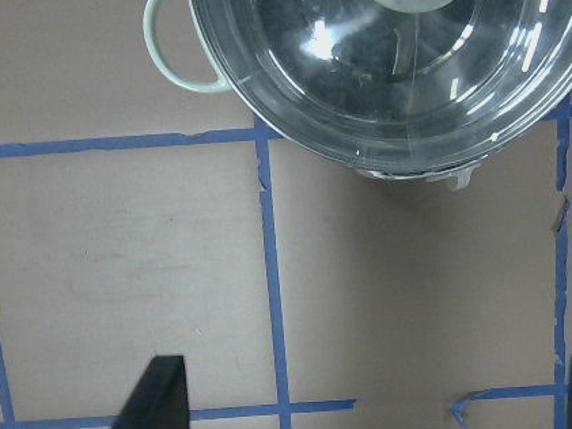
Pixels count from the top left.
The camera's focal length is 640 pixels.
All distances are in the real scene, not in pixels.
how far is it pixel (307, 308) to pixel (356, 182)
0.113 m
Between pixel (246, 133) and pixel (239, 322), how far is it?
0.157 m
Pixel (246, 133) — depth?
0.503 m
How far are pixel (258, 303) and pixel (404, 331) from each other?
0.124 m
Need depth of pixel (356, 182) from the camera.
0.505 m
From where this photo was taken, how far away is pixel (568, 126)?
0.487 m
From the camera, how far is pixel (239, 322)?
0.533 m
